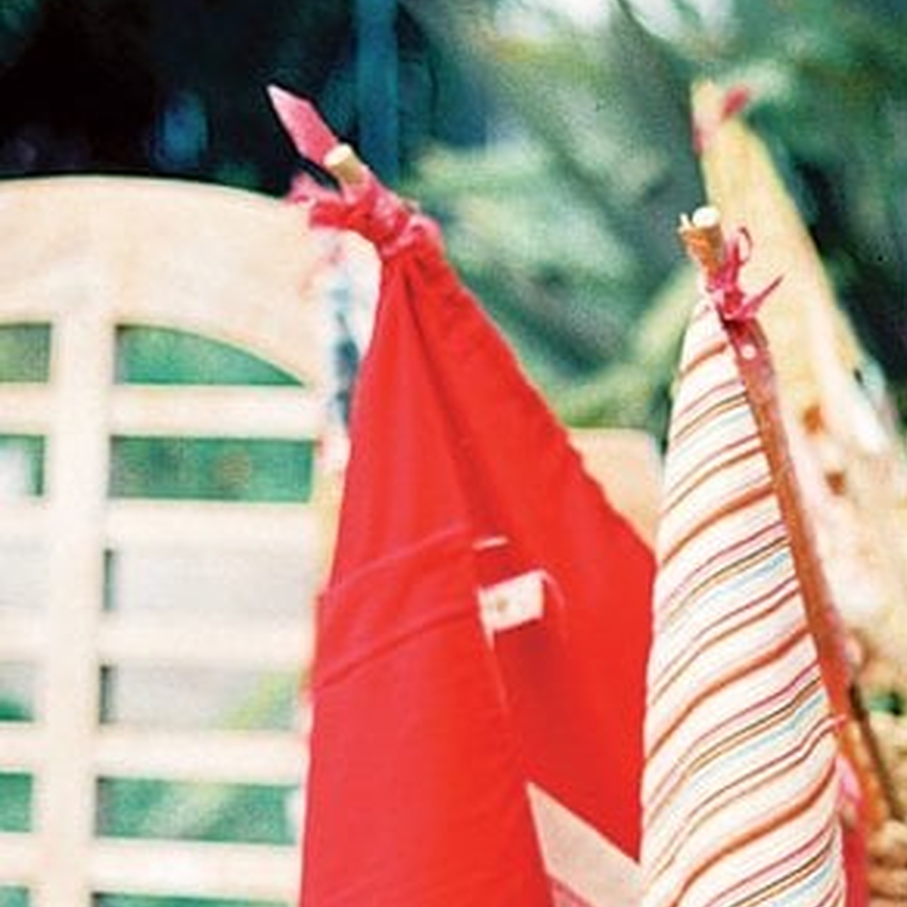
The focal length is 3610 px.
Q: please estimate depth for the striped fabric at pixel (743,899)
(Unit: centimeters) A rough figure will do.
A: 111 centimetres
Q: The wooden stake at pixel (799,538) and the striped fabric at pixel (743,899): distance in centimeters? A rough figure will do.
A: 14 centimetres
